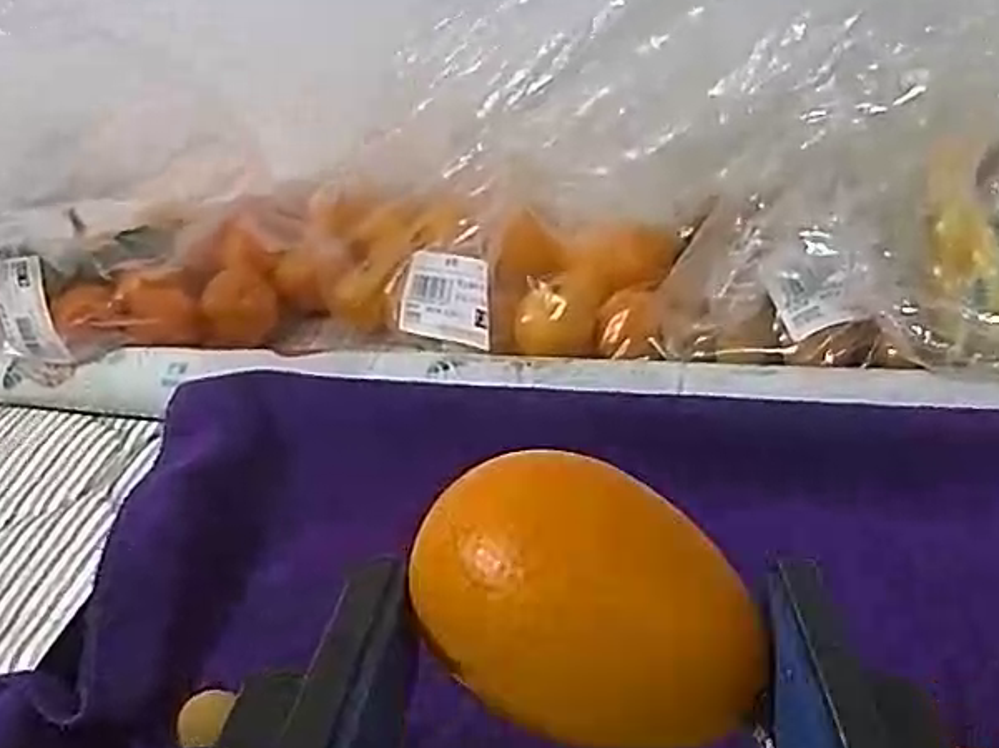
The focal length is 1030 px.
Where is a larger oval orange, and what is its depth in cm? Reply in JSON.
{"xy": [589, 625], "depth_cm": 10.2}
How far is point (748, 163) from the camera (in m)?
0.408
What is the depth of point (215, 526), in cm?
34.2
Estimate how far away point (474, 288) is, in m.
0.430
